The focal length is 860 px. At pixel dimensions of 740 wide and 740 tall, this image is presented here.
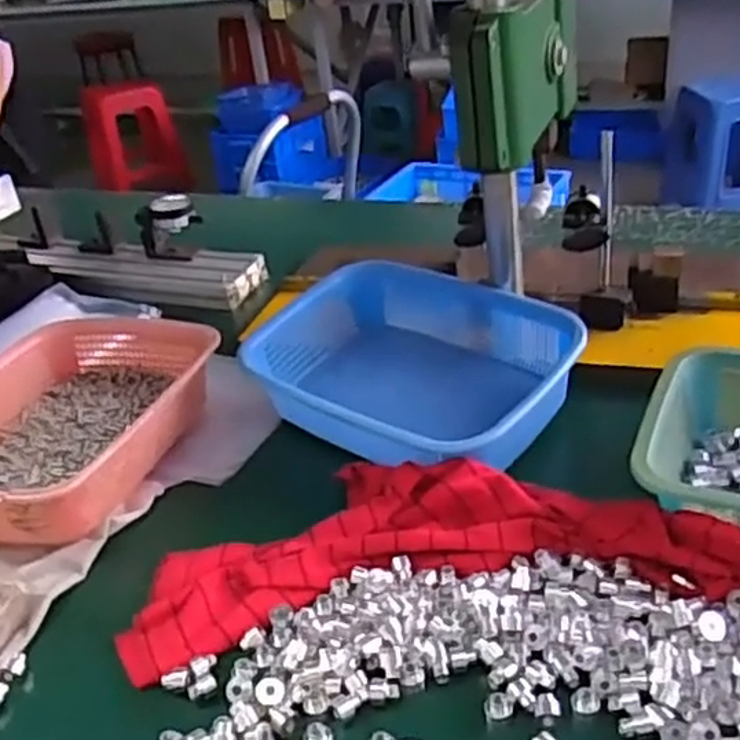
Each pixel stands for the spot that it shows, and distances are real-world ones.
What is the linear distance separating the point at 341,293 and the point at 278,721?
462 millimetres

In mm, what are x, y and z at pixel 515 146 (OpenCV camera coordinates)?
(120, -184, 720)

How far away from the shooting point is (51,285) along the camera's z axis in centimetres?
104.0

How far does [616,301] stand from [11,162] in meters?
1.571

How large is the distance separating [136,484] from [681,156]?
2.345 m

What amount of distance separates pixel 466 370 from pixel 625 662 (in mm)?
426

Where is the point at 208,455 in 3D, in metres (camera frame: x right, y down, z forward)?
(-0.147, 0.079, 0.789)

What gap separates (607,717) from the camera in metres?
0.503

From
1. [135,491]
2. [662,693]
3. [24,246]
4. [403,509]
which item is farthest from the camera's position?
[24,246]

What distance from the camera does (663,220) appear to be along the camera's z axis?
1.080m

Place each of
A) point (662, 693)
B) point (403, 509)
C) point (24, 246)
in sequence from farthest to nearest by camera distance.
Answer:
point (24, 246), point (403, 509), point (662, 693)

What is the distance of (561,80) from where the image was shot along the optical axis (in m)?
0.776

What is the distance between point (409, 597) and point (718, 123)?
2173 millimetres

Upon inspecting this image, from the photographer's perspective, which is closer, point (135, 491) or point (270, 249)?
point (135, 491)

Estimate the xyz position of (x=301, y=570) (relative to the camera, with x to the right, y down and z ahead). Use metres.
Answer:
(-0.050, 0.146, 0.627)

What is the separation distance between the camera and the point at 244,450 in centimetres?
79.6

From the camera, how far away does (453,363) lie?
2.967ft

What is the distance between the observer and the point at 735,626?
21.08 inches

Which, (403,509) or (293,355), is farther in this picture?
(293,355)

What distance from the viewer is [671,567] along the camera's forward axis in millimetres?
576

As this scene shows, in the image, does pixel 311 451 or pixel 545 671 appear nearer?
pixel 545 671

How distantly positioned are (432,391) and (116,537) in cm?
35.4

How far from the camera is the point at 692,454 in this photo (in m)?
0.683
